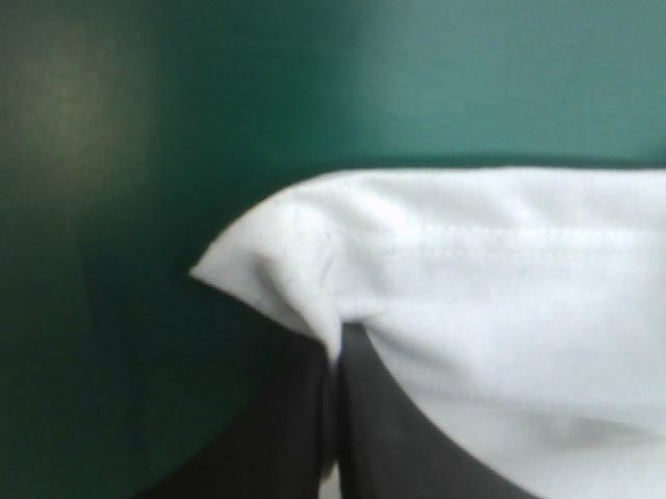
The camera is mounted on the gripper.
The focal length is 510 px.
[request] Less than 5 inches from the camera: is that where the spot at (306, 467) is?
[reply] yes
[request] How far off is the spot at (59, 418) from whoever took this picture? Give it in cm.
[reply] 12.3 centimetres.
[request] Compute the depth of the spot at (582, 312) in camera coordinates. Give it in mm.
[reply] About 120 millimetres.
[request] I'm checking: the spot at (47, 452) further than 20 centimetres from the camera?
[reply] no
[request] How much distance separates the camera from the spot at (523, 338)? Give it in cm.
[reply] Approximately 11.9 centimetres.
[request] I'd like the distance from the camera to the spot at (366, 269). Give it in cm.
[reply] Around 11.3 centimetres.
